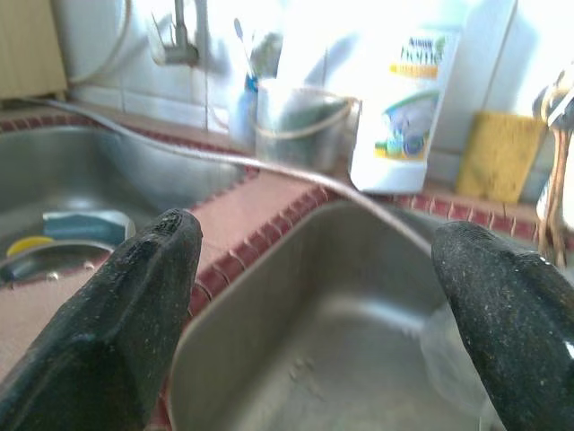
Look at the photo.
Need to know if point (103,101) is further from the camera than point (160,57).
yep
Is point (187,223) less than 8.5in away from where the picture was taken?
yep
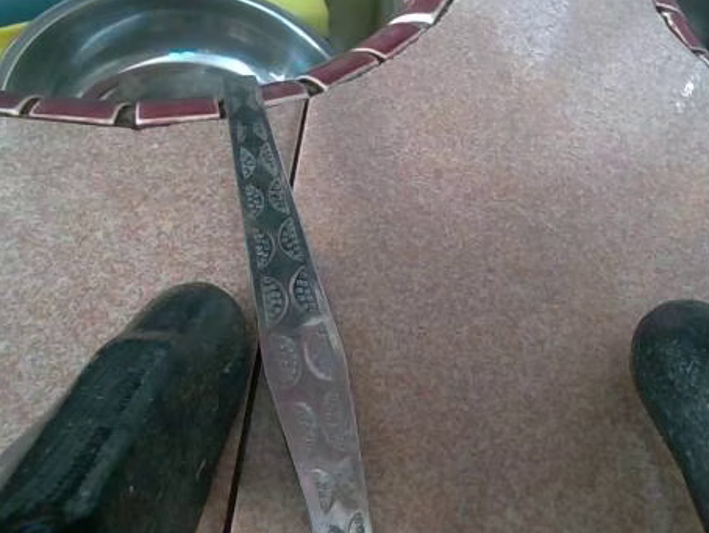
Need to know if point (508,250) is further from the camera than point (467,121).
nope
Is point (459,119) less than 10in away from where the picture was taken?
yep
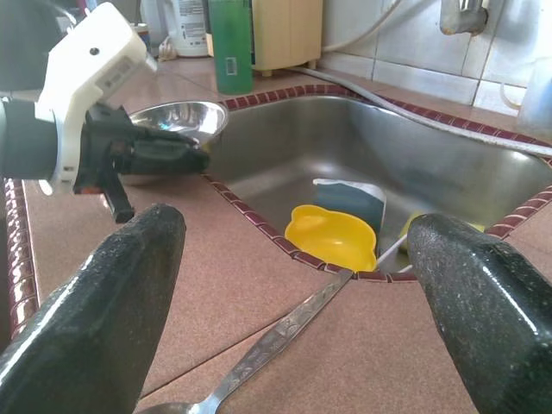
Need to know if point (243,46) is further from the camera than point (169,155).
yep
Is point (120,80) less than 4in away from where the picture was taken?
nope
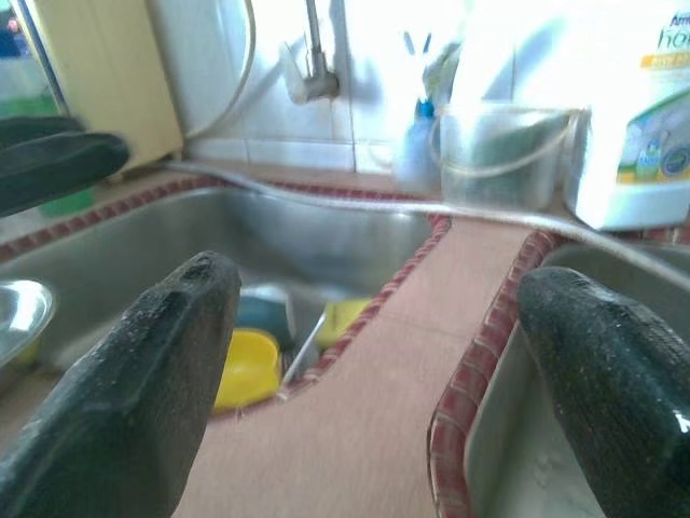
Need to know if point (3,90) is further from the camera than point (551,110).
yep
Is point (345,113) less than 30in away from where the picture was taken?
yep
